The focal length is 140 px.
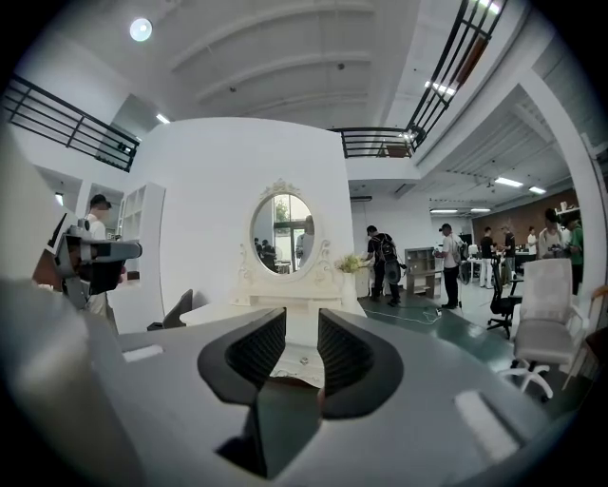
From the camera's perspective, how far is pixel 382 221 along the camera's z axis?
350.7 cm

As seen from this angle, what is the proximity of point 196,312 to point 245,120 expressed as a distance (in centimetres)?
178.3

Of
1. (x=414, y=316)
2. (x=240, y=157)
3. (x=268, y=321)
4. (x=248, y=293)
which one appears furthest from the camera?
(x=414, y=316)

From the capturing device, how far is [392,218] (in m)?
3.48

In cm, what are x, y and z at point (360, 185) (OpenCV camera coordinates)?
(127.2, -119.7, 294.7)

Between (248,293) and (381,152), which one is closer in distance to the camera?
(248,293)

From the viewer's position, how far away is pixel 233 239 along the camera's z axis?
1088 mm

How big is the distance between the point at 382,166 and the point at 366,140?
857mm

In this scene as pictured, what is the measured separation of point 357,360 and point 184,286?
5.305 ft

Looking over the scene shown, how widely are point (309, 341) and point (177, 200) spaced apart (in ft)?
5.47

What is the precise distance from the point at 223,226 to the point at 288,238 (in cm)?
55.4

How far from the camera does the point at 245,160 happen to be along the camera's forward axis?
1122mm

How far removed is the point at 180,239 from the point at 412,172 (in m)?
3.99

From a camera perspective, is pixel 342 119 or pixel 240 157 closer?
pixel 240 157

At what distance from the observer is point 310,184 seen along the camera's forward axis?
1.04 m

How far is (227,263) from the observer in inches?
42.68

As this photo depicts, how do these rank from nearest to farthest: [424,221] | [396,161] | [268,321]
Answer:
[268,321] < [396,161] < [424,221]

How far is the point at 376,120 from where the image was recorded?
10.864ft

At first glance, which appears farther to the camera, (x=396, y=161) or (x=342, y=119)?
(x=342, y=119)

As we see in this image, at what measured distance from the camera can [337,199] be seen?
1.02m

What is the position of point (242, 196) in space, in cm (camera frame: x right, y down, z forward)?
(-49.3, -35.6, 109.7)

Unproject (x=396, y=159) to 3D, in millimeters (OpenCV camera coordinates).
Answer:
(2001, -1727, 2519)

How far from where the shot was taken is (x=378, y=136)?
2.73 m
